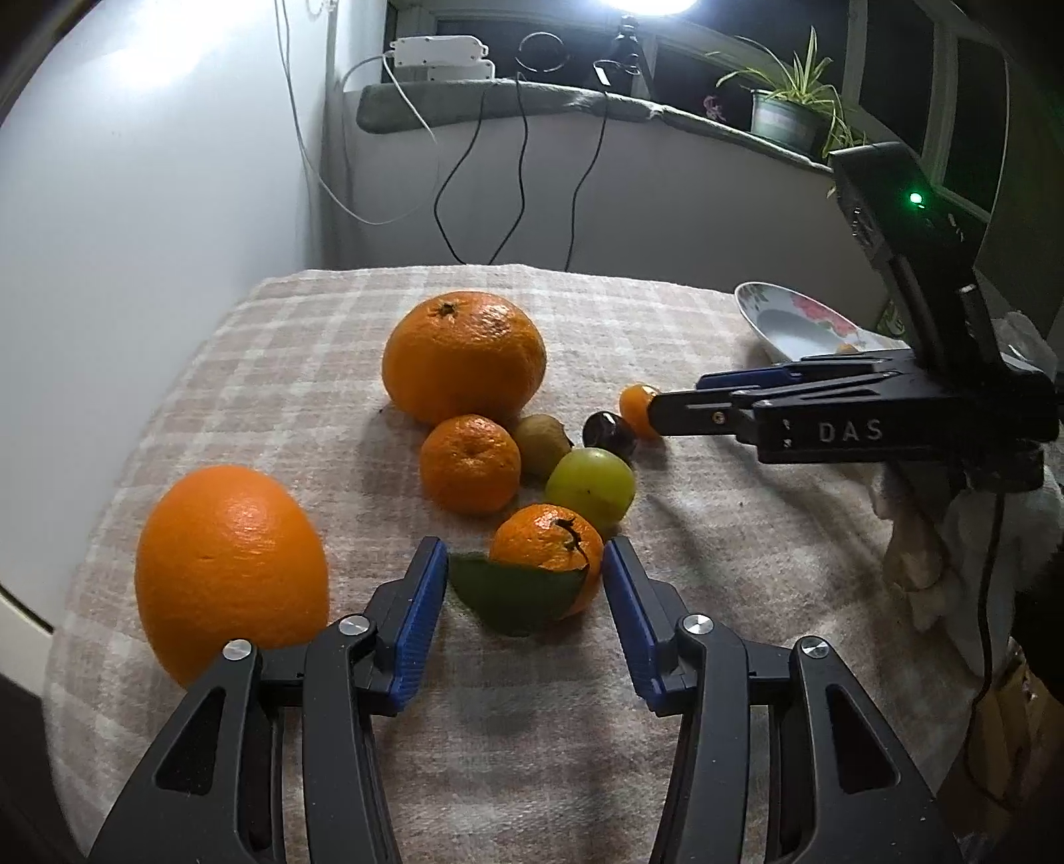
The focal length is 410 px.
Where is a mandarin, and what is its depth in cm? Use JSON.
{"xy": [469, 463], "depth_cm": 14.0}
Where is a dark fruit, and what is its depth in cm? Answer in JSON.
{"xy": [608, 432], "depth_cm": 17.1}
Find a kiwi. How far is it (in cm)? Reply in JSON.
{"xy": [541, 435], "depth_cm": 16.3}
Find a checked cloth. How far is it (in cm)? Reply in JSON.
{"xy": [505, 744], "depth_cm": 9.4}
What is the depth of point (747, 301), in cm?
27.3
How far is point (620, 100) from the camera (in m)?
0.407
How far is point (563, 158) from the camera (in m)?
0.463
